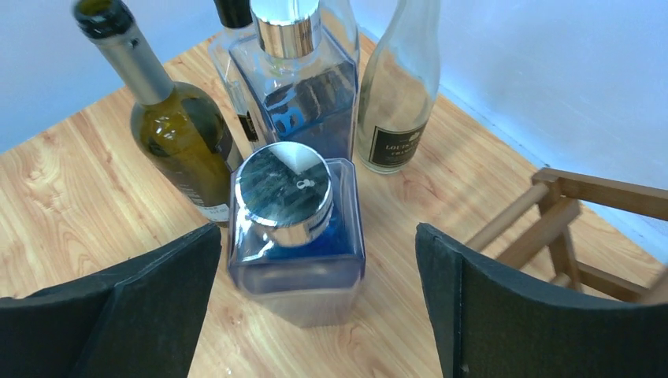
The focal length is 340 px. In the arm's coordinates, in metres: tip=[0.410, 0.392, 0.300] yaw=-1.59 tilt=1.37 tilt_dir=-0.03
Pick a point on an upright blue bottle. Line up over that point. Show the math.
Upright blue bottle: at (283, 189)
Where the gripper would land: (317, 231)
Error right in the image ≈ -0.012 m
Error up in the image ≈ 0.006 m
Image right, in the arm's axes = (cos(yaw), sin(yaw)) = (cos(-1.59), sin(-1.59)) = (-0.019, -1.000)
Image up, in the arm's axes = (-sin(yaw), cos(yaw)) = (1.000, -0.019)
Move = error right · image right + error up · image up = -0.012 · (-0.019, -1.000) + 0.006 · (1.000, -0.019) = (0.006, 0.012) m
Target = tip + move = (0.410, 0.392) + (0.006, 0.012) = (0.416, 0.404) m
Length of the move = √(0.006² + 0.012²) = 0.013 m
Lined up already (within 0.02 m)? 0.013 < 0.02, so yes
